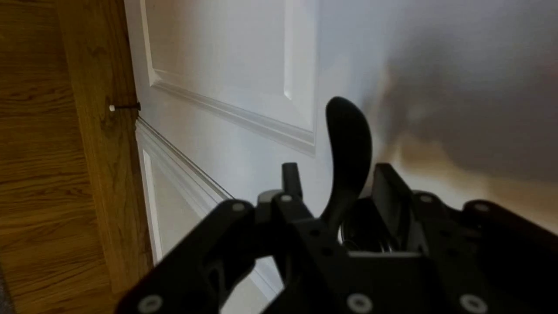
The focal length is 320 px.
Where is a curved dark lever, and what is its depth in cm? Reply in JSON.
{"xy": [347, 124], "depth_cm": 15.5}
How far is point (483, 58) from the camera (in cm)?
15.0
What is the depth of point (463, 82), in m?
0.160
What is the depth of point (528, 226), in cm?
10.8
